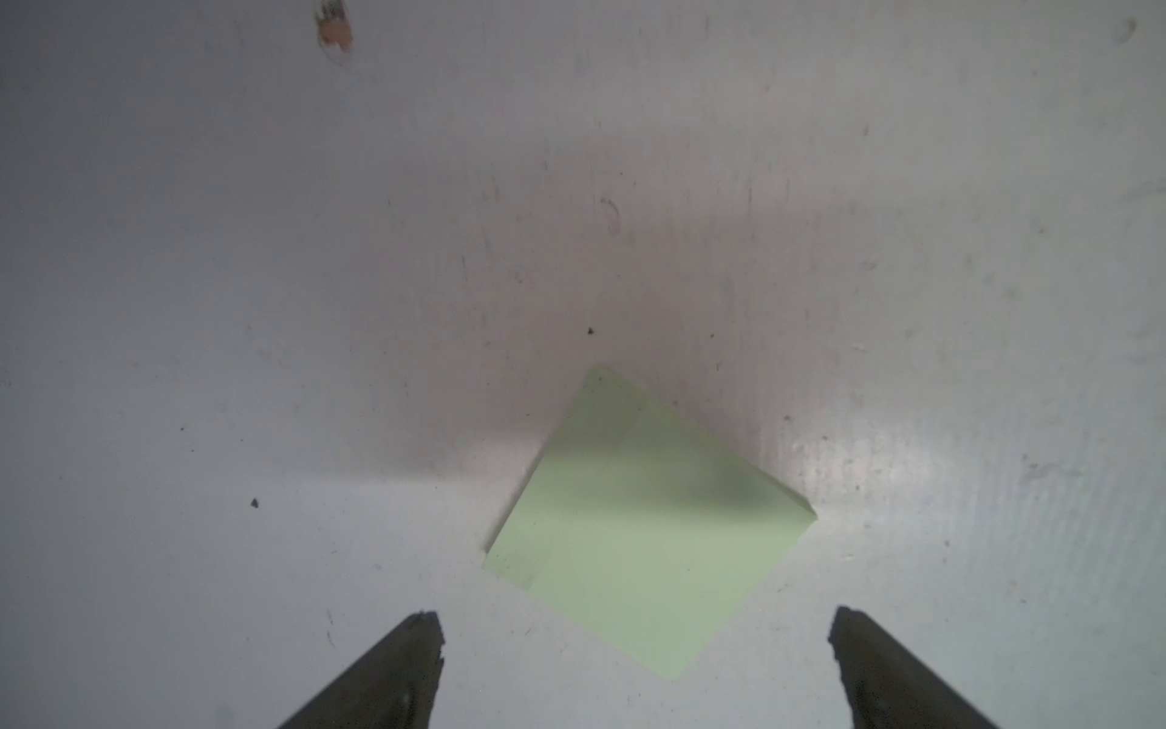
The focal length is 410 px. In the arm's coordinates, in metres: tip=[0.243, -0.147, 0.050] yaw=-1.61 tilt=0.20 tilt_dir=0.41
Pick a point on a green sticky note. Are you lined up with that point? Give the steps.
Green sticky note: pixel (645, 530)
Going straight down, the gripper lands at: (620, 510)
Gap right in the picture: about 0.008 m
Gap up in the picture: about -0.007 m
Picture right, in the arm's axes = (cos(yaw), sin(yaw)) = (cos(-1.61), sin(-1.61)) = (-0.039, -0.999)
Picture up, in the arm's axes = (-sin(yaw), cos(yaw)) = (0.999, -0.039)
Move = gap right * picture right + gap up * picture up = 0.008 * (-0.039, -0.999) + (-0.007) * (0.999, -0.039) = (-0.007, -0.008) m
Goal = tip + move = (0.243, -0.147) + (-0.007, -0.008) = (0.236, -0.155) m
Length of the move = sqrt((-0.007)^2 + (-0.008)^2) = 0.011 m
Lined up (within 0.02 m)? 0.011 < 0.02, so yes
